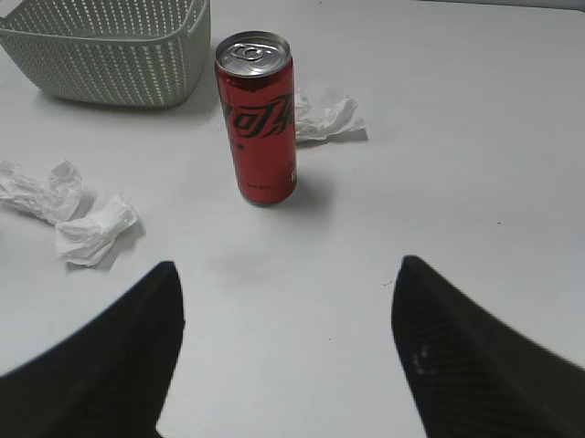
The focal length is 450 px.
Give the pixel coordinates of the cola. Not visible? Then just say "missing". Answer: (257, 118)
